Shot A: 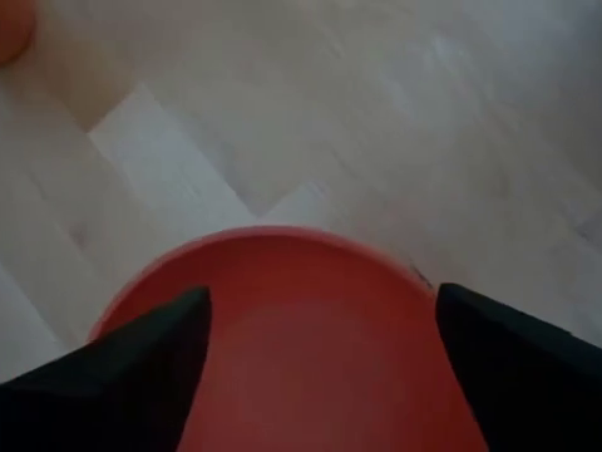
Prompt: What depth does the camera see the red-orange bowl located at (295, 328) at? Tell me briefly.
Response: I'd estimate 205mm.

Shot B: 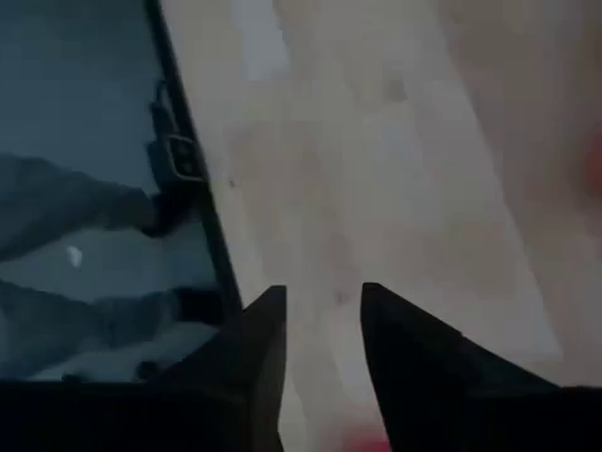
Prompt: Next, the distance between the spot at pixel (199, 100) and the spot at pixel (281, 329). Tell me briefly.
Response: Best guess: 330mm.

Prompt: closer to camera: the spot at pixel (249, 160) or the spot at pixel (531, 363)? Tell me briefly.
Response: The spot at pixel (531, 363) is in front.

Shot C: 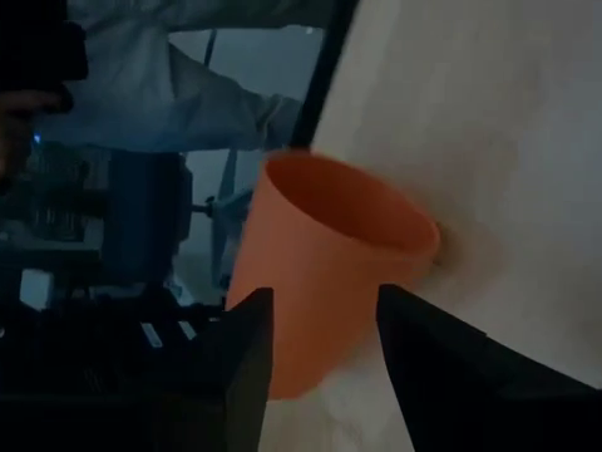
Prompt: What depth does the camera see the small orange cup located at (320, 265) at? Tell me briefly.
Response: 169mm or so.

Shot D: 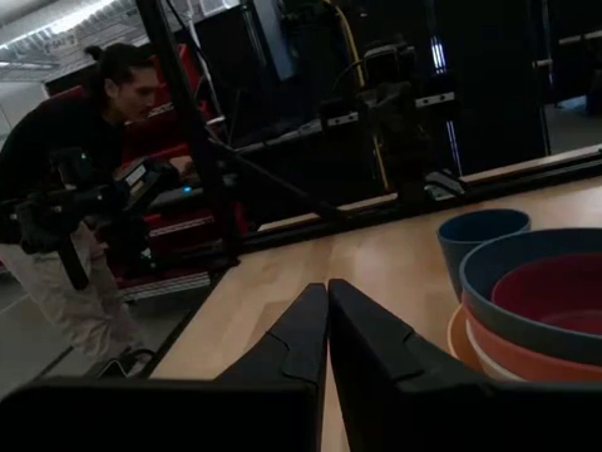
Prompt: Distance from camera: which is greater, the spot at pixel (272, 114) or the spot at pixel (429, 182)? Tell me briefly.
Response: That would be the spot at pixel (272, 114).

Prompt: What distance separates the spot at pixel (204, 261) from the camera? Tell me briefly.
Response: Depth: 841mm.

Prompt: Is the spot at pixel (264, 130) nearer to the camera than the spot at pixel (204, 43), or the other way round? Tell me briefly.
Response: The spot at pixel (264, 130).

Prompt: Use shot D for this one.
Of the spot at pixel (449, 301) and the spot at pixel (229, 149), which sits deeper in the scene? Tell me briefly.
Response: The spot at pixel (229, 149) is deeper.

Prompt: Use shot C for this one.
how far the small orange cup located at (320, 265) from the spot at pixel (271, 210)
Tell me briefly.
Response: Around 32mm, point to point.

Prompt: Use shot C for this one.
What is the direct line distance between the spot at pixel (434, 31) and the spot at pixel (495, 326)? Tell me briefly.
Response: About 148mm.

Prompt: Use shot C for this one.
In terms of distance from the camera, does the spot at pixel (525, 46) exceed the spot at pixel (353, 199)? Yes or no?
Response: no

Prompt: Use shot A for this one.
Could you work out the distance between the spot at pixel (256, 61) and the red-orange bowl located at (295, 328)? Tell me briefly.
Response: Around 141mm, point to point.

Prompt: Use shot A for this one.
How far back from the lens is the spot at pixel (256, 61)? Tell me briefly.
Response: Roughly 218mm.

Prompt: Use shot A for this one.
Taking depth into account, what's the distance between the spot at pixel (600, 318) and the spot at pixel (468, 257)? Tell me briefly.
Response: Close to 67mm.

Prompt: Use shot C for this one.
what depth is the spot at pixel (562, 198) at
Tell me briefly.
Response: Estimated at 163mm.

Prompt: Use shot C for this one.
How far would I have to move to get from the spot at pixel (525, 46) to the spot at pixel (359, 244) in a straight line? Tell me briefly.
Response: Roughly 114mm in a straight line.

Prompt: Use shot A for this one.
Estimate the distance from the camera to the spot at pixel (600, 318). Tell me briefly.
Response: Its depth is about 199mm.

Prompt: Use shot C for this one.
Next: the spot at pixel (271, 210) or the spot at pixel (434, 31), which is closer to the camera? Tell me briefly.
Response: It's the spot at pixel (271, 210).

